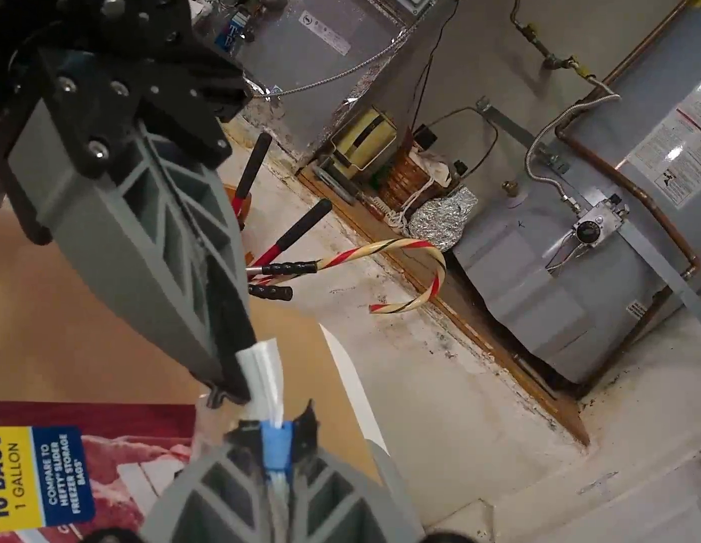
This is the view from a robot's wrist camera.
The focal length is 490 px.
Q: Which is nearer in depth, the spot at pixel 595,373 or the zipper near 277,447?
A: In this photo, of the spot at pixel 595,373 and the zipper near 277,447, the one closer to the camera is the zipper near 277,447.
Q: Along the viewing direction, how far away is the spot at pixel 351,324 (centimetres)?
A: Measured from the camera, the spot at pixel 351,324 is 132.2 cm away.
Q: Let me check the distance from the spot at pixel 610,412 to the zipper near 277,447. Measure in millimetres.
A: Taking depth into account, the spot at pixel 610,412 and the zipper near 277,447 are 1607 mm apart.
